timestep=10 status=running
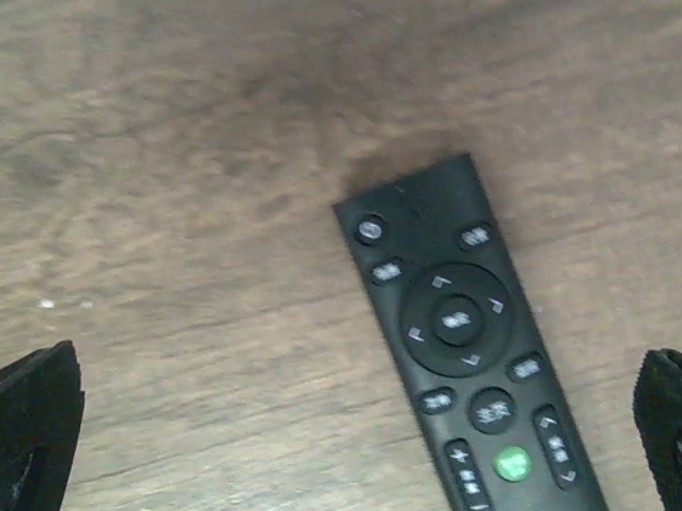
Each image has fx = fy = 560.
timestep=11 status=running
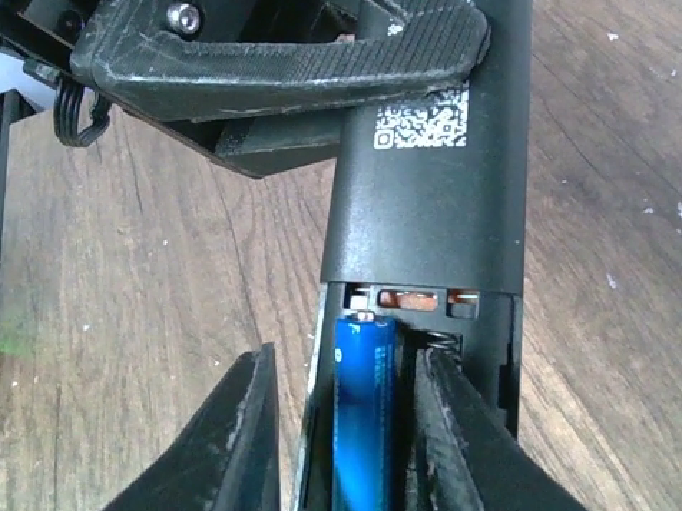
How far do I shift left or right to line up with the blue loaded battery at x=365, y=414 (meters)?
Left: 0.001 m
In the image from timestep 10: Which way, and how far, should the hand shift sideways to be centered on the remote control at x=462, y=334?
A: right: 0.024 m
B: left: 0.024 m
A: right: 0.024 m
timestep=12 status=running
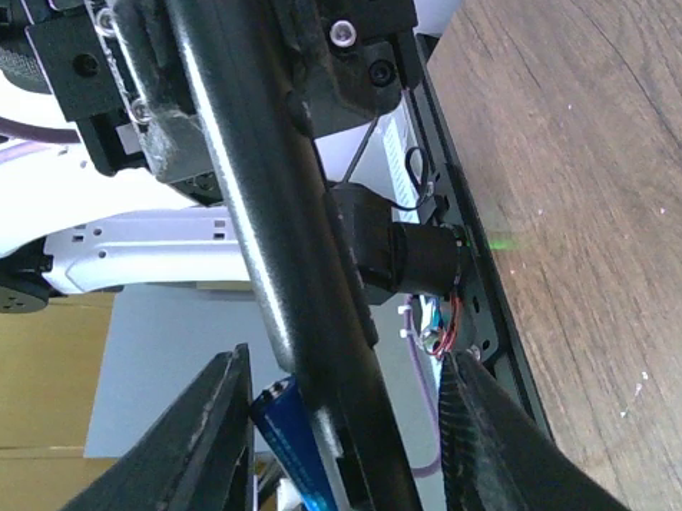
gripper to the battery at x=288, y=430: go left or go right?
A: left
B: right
A: left
